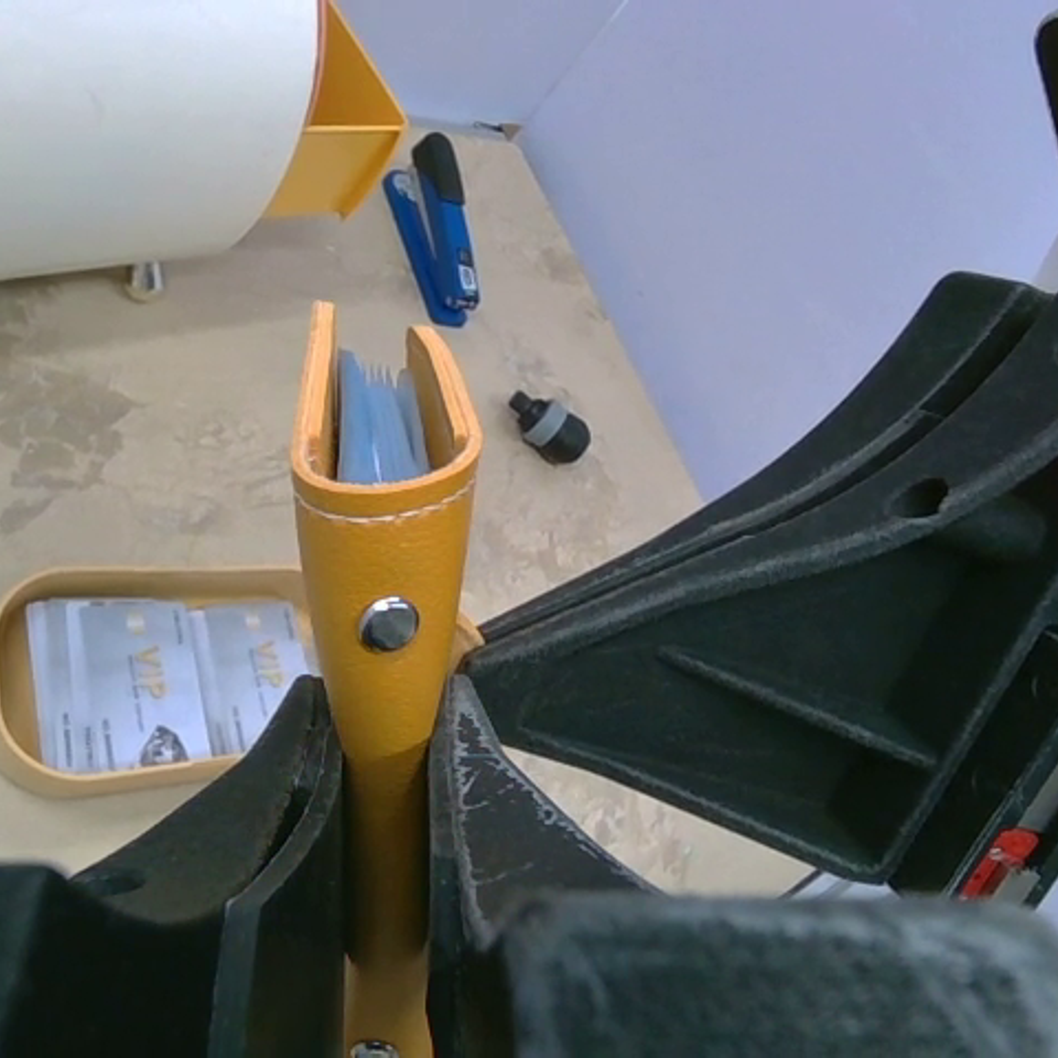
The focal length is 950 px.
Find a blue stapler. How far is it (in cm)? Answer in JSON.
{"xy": [424, 188], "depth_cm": 74.8}
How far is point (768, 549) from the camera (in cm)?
15.0
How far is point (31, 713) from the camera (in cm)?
42.9
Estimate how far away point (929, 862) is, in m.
0.155
